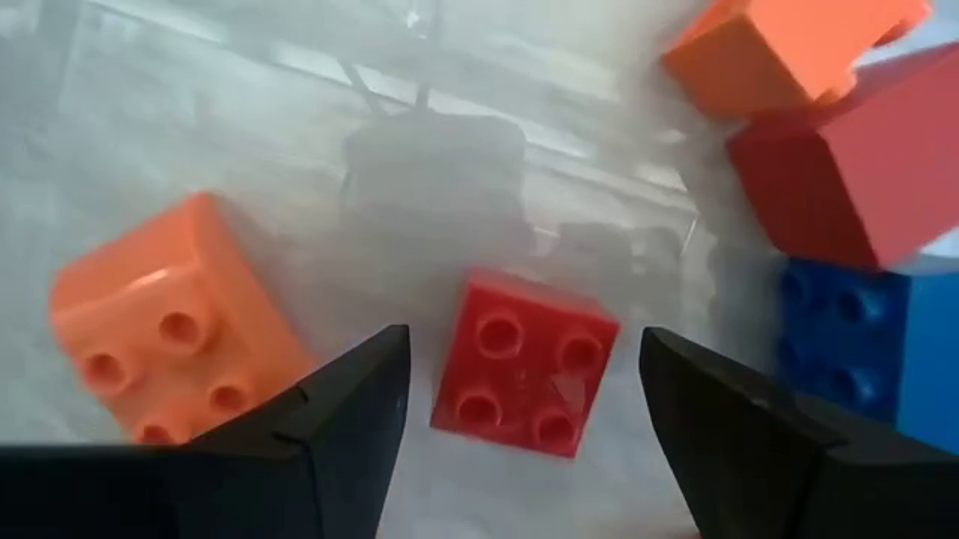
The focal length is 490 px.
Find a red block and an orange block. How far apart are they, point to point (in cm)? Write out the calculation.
Red block: pixel (534, 337), depth ~ 9.3 cm
Orange block: pixel (182, 345), depth ~ 9.2 cm
Gap across the image ~ 6.7 cm
Depth gap = 9.3 - 9.2 = 0.1 cm
Total distance = sqrt(gap across the image**2 + depth gap**2) = sqrt(6.7**2 + 0.1**2) = 6.7 cm
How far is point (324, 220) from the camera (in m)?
0.111
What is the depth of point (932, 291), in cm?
8.7
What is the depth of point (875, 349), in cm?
9.4
